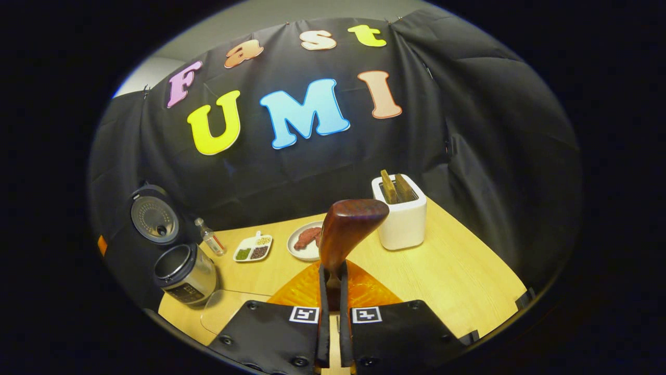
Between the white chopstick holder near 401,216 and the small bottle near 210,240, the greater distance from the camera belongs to the small bottle.
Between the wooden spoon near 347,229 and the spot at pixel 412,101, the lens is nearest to the wooden spoon near 347,229.
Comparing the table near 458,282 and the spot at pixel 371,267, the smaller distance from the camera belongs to the table near 458,282.
